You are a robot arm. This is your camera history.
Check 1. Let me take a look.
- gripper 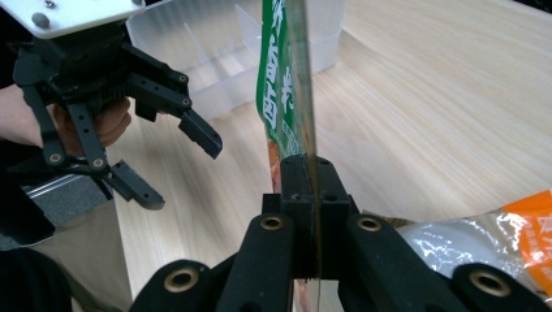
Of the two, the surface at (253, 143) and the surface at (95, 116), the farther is the surface at (253, 143).
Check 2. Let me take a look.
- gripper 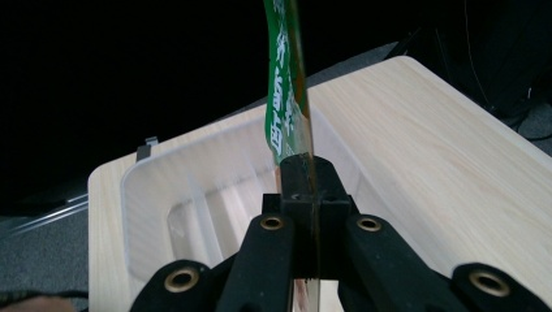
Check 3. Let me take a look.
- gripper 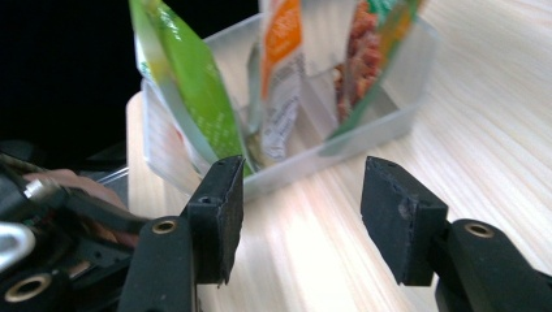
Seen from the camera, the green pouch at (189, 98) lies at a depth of 20cm.
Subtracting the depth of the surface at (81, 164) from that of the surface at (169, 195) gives -84cm.
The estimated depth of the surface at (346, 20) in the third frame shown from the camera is 30cm.
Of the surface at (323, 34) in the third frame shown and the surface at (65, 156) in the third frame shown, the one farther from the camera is the surface at (65, 156) in the third frame shown.
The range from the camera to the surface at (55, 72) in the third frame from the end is 18cm.
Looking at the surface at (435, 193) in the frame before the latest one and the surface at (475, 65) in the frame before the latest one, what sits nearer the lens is the surface at (435, 193) in the frame before the latest one.
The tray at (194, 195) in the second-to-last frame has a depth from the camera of 39cm.
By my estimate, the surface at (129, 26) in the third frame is 80cm from the camera.
